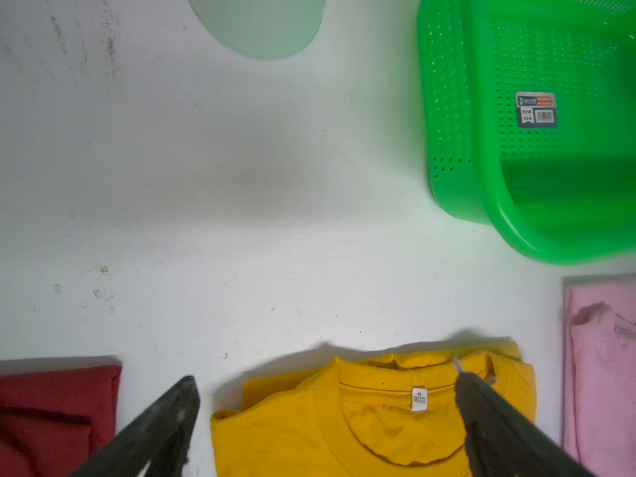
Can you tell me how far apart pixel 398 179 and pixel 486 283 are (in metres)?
0.131

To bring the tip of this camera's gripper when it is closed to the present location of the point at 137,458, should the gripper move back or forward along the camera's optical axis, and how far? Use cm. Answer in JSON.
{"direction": "back", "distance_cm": 2.7}

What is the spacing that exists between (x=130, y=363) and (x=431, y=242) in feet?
0.819

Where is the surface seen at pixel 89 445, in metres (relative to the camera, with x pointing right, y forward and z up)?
(-0.140, 0.172, -0.119)

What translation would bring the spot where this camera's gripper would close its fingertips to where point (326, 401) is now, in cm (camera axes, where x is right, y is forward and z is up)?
(0.2, 10.2, -6.3)

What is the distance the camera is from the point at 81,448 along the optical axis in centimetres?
16.7

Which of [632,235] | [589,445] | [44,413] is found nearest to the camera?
[44,413]

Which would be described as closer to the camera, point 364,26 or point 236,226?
point 236,226

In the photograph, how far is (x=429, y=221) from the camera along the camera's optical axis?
24.1 centimetres

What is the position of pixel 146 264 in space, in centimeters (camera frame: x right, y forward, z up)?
(-11.8, 19.2, -1.7)

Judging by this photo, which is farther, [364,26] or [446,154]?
[364,26]

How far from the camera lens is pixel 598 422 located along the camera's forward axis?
27.0 cm

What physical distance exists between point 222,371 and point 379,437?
0.134 meters

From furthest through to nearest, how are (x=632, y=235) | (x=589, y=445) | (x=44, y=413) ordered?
(x=589, y=445), (x=632, y=235), (x=44, y=413)

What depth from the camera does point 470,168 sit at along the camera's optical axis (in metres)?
0.183

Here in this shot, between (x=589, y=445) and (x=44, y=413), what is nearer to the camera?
(x=44, y=413)

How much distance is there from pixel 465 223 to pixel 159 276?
0.855ft

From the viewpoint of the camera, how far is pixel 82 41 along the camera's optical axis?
185 millimetres

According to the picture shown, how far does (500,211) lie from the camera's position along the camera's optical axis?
0.521 feet

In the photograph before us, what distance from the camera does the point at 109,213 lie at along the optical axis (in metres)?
0.187

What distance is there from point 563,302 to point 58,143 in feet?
1.515

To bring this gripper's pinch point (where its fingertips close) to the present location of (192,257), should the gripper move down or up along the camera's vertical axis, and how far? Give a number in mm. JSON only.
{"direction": "up", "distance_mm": 36}

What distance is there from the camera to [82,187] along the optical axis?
18.4 centimetres

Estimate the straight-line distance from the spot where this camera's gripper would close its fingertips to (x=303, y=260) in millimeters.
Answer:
125

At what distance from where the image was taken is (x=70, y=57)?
183 mm

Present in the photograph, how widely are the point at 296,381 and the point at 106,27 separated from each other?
10.61 inches

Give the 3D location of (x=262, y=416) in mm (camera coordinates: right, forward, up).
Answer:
(-38, 189, -116)
